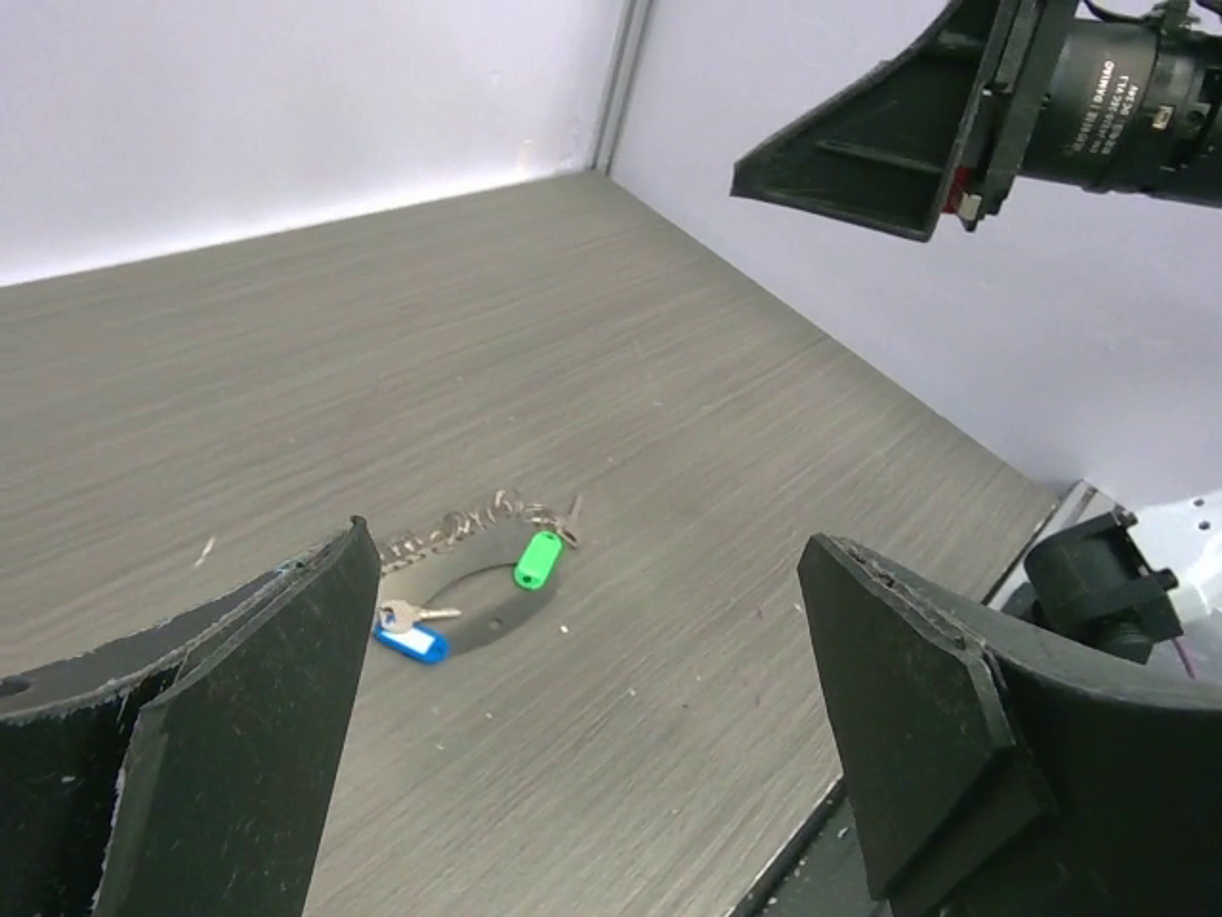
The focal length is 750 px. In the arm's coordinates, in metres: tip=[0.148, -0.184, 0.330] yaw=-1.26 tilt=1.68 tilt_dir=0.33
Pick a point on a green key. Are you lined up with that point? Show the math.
Green key: pixel (545, 549)
Where the gripper would land, going straight down: below the picture
Gap right in the picture: about 0.030 m
Gap up in the picture: about 0.249 m
Picture right, in the arm's axes = (cos(yaw), sin(yaw)) = (cos(-1.26), sin(-1.26)) = (0.306, -0.952)
Picture up, in the arm's axes = (-sin(yaw), cos(yaw)) = (0.952, 0.306)
Move = gap right * picture right + gap up * picture up = 0.030 * (0.306, -0.952) + 0.249 * (0.952, 0.306) = (0.246, 0.048) m
Target = tip + move = (0.148, -0.184) + (0.246, 0.048) = (0.394, -0.136) m
Length of the move = sqrt(0.246^2 + 0.048^2) = 0.251 m
Lined up (within 0.02 m)? 0.251 >= 0.02, so no
